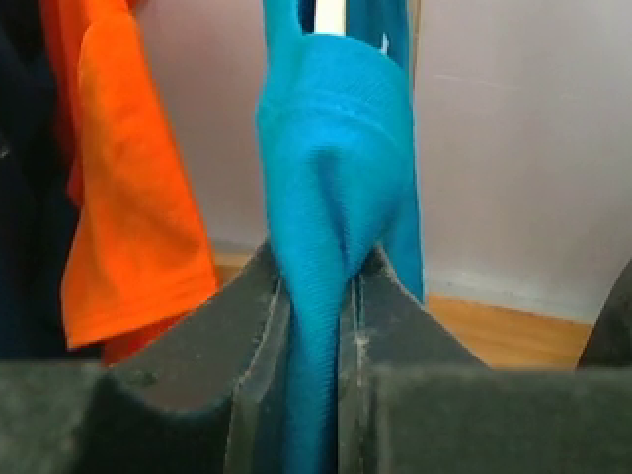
distance from camera to the spot at pixel (x=121, y=52), in millimetres? No need to be exact. Tell me briefly.
=> 337 mm or so.
Of the spot at pixel (x=182, y=362) and the spot at pixel (x=222, y=42), which is a longer way from the camera? Answer in a sentence.
=> The spot at pixel (x=222, y=42) sits farther back.
What's the distance from my viewpoint to the spot at pixel (x=206, y=44), in millimetres? No need to be exact. Answer in a sentence.
=> Its depth is about 763 mm.
